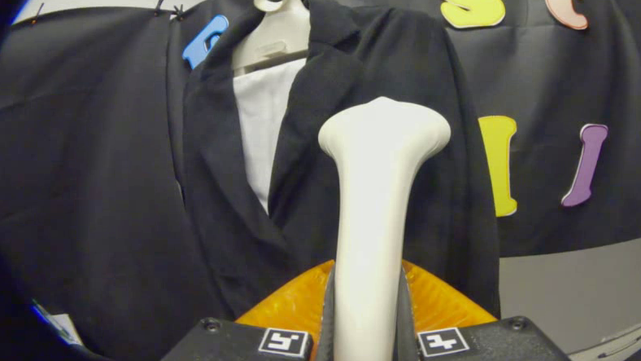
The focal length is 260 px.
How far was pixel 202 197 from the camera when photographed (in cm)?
33.5

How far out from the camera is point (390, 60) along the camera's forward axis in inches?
8.66

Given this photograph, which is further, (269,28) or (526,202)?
(526,202)

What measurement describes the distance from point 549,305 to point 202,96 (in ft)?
1.923

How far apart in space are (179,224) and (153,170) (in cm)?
24.8

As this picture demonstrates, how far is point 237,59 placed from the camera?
0.296 metres

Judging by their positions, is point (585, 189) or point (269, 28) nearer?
point (269, 28)

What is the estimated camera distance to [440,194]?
22.7cm

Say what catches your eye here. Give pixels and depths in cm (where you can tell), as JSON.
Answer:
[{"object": "white shirt", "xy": [265, 121], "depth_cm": 28.8}, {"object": "white hanger", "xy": [277, 28]}, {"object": "dark jacket", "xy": [387, 65], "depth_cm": 22.1}, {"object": "garment steamer", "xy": [375, 227], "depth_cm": 11.9}]

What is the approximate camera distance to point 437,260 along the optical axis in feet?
0.763

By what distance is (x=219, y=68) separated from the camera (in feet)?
0.962

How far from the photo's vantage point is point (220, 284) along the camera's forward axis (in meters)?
0.369

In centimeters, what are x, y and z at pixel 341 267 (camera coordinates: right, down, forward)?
(0.8, 4.7, 11.8)

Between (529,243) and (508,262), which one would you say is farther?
(529,243)

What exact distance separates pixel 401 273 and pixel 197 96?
1.058ft

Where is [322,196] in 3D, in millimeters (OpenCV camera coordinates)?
(2, 18, 259)

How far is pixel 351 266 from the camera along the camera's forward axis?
11.5cm

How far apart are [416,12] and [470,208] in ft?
0.816
